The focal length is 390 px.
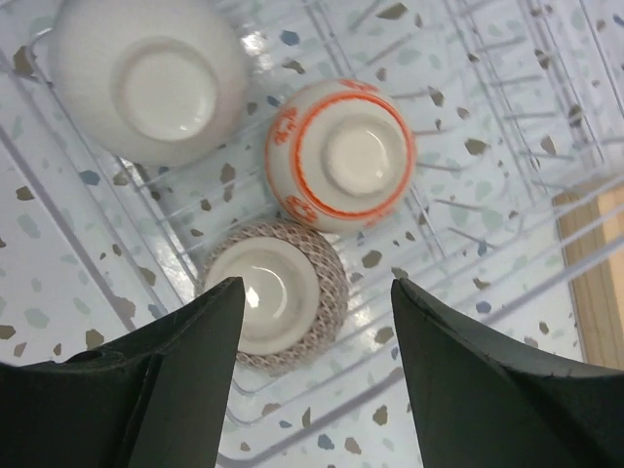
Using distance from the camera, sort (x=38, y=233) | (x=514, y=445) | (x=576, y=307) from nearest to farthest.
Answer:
1. (x=514, y=445)
2. (x=38, y=233)
3. (x=576, y=307)

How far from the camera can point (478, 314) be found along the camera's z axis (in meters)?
0.360

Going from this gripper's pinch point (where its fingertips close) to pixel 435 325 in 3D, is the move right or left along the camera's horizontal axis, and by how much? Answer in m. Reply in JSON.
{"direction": "right", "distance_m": 0.030}

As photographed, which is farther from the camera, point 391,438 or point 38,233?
point 391,438

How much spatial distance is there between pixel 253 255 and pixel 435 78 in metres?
0.228

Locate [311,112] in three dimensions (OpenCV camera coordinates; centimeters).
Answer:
(-0.5, -7.9, 23.9)

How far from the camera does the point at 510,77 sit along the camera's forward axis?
1.121 ft

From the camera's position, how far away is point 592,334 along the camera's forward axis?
0.359 m

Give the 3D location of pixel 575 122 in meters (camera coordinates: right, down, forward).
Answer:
(0.239, -0.110, 0.355)

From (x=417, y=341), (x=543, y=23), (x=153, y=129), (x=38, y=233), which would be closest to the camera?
(x=417, y=341)

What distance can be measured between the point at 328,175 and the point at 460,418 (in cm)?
17.5

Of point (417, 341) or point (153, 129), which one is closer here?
point (417, 341)

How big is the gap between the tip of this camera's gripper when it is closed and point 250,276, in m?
0.095

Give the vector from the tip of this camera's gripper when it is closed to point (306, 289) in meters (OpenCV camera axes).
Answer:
(-0.007, 0.013, 0.090)

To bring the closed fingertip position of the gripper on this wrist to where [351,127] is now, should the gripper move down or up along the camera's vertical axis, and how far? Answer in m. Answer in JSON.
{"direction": "up", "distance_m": 0.086}

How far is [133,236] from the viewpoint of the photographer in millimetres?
310

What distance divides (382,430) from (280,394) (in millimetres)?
104

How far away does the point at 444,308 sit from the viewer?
0.109 m

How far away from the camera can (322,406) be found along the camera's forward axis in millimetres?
347

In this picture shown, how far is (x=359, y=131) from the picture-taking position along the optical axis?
0.764 feet

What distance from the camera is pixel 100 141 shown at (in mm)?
229

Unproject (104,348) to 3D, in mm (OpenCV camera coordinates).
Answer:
(-46, 23, 82)

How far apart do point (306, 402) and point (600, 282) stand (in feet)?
0.916

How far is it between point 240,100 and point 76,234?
0.175 m

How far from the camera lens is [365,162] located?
0.233 metres

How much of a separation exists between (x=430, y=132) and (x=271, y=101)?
0.140 meters

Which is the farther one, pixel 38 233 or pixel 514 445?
pixel 38 233
